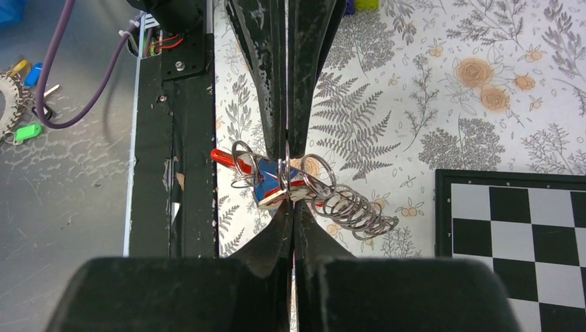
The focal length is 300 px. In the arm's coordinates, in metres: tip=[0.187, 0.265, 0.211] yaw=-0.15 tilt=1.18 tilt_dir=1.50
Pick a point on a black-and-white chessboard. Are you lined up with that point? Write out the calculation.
Black-and-white chessboard: at (511, 214)
Spot straight below the gripper: (331, 237)
Gap right in the image ≈ 0.181 m
Gap up in the image ≈ 0.016 m
Image right, in the arm's axes = (cos(yaw), sin(yaw)) = (cos(-0.15), sin(-0.15)) = (0.989, -0.149)
Image up, in the arm's axes = (-sin(yaw), cos(yaw)) = (0.149, 0.989)
Move = gap right · image right + gap up · image up = 0.181 · (0.989, -0.149) + 0.016 · (0.149, 0.989) = (0.181, -0.011) m
New position = tip + move = (0.187, 0.265) + (0.181, -0.011) = (0.368, 0.254) m
Distance to move = √(0.181² + (-0.011)²) = 0.181 m
Lined up (within 0.02 m)? 0.181 ≥ 0.02, so no
